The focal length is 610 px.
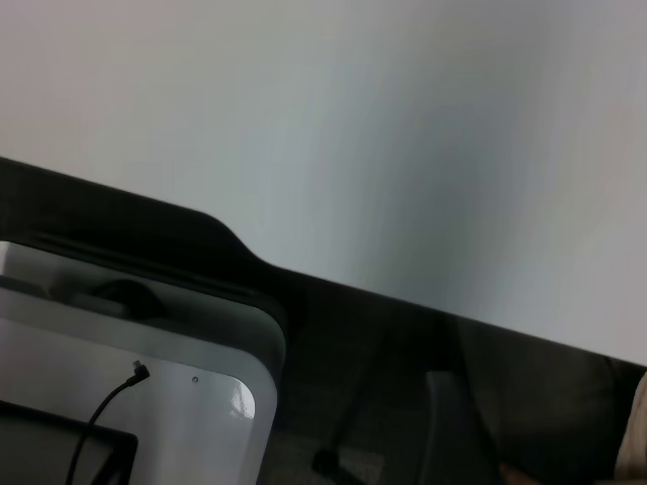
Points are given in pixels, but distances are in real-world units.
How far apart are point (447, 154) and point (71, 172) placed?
267mm

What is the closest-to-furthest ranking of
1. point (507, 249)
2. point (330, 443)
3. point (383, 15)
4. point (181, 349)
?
point (383, 15)
point (507, 249)
point (181, 349)
point (330, 443)

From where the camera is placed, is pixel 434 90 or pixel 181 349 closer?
pixel 434 90

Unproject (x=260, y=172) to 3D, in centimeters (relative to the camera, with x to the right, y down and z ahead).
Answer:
(-4.1, -5.4, 43.9)

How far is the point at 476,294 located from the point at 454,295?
0.017 m

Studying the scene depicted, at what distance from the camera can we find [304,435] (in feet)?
4.421

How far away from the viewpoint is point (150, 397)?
63.9 centimetres

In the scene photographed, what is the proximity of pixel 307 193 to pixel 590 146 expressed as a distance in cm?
20.2

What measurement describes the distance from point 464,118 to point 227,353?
13.79 inches

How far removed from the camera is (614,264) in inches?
17.97

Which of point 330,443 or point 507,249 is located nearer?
point 507,249

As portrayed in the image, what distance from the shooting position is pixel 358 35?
0.417 metres

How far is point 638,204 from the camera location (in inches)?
17.56

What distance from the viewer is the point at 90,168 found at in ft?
1.437

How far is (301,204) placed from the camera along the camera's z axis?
44.5cm

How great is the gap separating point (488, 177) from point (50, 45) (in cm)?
31.5

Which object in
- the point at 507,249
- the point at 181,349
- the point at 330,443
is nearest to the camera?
the point at 507,249

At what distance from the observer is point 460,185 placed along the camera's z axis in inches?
17.39

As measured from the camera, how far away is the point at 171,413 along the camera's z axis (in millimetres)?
643

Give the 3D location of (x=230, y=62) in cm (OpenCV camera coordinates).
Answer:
(-5.9, -12.7, 42.1)

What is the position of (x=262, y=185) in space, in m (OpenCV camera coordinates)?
(-0.040, -0.045, 0.441)

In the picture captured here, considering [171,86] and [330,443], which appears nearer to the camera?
[171,86]

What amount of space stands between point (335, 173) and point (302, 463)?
41.94 inches
